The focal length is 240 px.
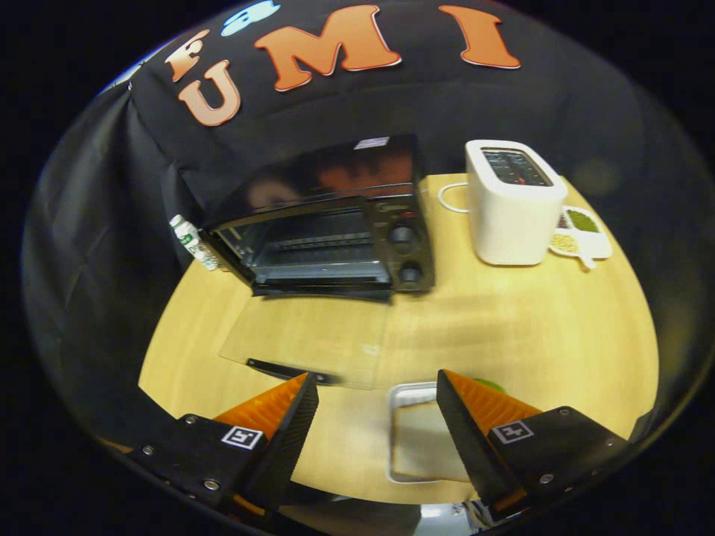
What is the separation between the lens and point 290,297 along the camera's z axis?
1.348ft

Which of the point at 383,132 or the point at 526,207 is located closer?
the point at 526,207

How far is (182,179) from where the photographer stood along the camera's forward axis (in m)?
0.810

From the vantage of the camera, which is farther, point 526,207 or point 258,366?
point 258,366

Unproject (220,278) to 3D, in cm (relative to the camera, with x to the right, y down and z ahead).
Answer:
(-33.0, 2.4, 52.3)

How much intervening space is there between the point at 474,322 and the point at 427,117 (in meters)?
0.557

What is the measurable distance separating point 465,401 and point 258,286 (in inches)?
15.50

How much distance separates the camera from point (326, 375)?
29.6cm

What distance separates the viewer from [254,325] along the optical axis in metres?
0.395

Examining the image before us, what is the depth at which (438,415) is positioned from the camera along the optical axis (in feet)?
0.710

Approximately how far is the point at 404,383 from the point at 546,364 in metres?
0.182

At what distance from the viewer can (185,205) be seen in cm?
84.8

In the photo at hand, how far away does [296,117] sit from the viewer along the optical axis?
21.85 inches

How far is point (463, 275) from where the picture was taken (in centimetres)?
33.4

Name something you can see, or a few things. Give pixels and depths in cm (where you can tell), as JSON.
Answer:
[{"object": "white toaster", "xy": [509, 212], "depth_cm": 24.9}, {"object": "toaster oven", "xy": [335, 223], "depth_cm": 42.7}, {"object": "dark handle", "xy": [289, 371], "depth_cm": 28.6}, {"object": "small bottle", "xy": [192, 242], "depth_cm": 48.0}, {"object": "small divided dish", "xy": [583, 234]}, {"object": "small tray", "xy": [395, 432], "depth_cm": 21.9}]

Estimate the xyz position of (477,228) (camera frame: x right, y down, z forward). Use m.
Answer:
(0.173, -0.067, 0.320)

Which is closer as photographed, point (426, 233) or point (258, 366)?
point (426, 233)

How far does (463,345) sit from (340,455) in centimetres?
22.7
